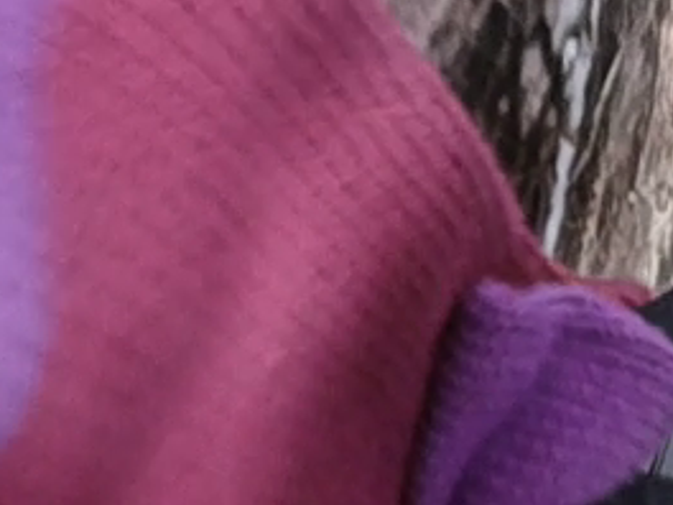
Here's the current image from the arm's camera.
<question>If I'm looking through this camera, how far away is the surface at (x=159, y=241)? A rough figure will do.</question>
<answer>It's about 0.06 m away.</answer>
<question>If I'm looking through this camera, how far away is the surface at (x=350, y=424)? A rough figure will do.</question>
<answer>It's about 0.08 m away.</answer>
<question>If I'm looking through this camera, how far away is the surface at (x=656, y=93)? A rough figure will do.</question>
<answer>It's about 0.14 m away.</answer>
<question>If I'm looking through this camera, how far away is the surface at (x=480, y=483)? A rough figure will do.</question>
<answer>It's about 0.08 m away.</answer>
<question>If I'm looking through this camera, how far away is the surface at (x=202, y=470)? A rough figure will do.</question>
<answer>It's about 0.06 m away.</answer>
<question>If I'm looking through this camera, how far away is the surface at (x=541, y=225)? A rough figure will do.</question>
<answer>It's about 0.11 m away.</answer>
